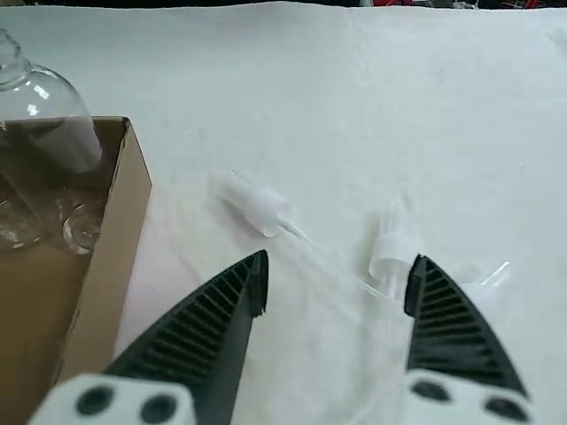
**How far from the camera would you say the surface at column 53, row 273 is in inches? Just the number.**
8.0

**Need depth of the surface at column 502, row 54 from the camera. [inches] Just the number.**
12.0

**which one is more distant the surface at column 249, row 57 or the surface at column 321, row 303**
surface at column 249, row 57

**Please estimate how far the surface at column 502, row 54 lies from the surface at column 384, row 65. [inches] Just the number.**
3.6

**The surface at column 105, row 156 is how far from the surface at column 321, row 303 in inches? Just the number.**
4.8

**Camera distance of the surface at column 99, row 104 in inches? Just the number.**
10.8

